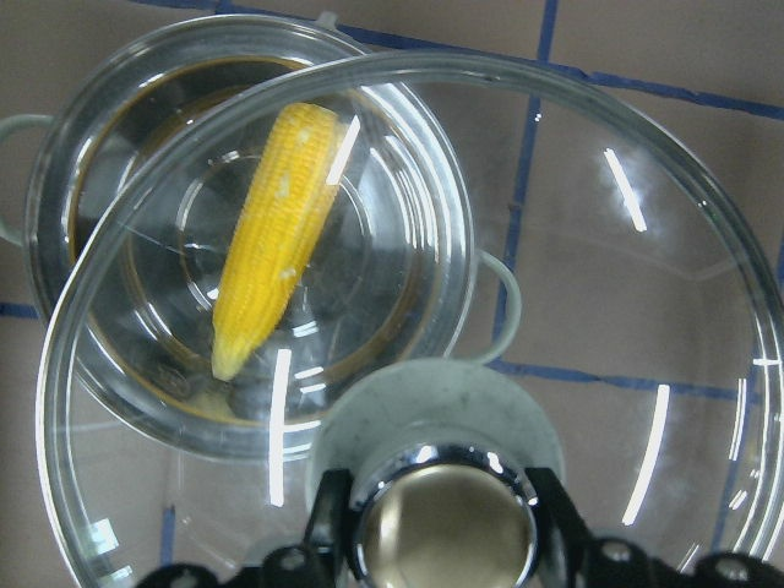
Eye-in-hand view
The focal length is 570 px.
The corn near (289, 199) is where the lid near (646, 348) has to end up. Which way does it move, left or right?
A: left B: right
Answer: A
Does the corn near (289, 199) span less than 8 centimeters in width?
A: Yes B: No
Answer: A
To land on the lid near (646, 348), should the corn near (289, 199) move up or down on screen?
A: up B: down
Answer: B
